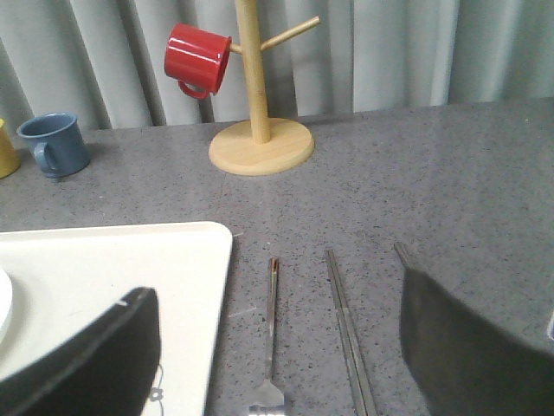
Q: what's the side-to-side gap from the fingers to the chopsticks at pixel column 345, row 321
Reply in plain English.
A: The lateral move that lines the hand up with the chopsticks at pixel column 345, row 321 is 54mm to the right.
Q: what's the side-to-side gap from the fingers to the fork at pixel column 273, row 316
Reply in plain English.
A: The lateral move that lines the hand up with the fork at pixel column 273, row 316 is 6mm to the left.
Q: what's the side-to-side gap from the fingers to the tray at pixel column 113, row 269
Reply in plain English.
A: The lateral move that lines the hand up with the tray at pixel column 113, row 269 is 164mm to the left.
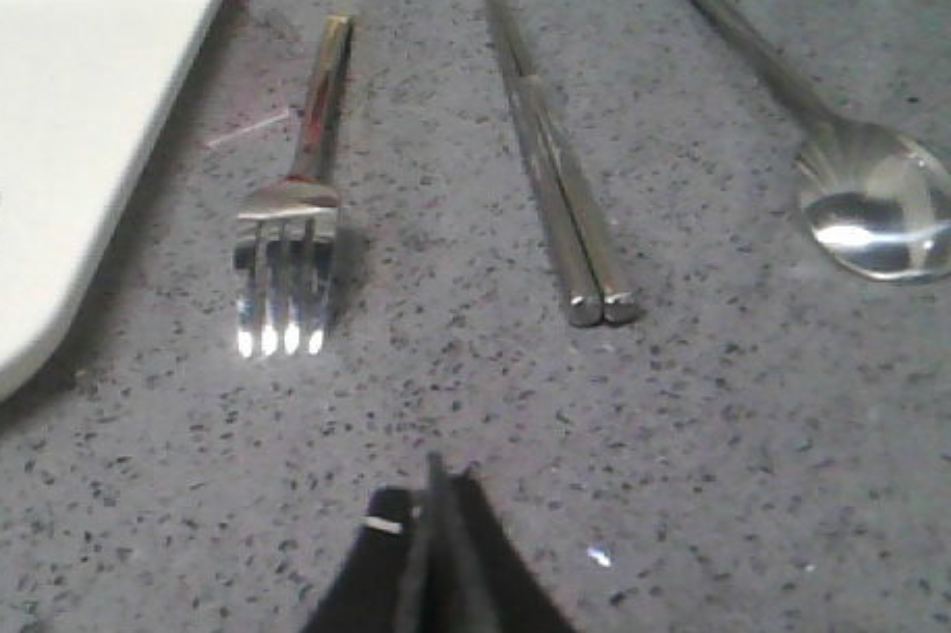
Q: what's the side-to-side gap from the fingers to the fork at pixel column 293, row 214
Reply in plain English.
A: The lateral move that lines the hand up with the fork at pixel column 293, row 214 is 31mm to the left.
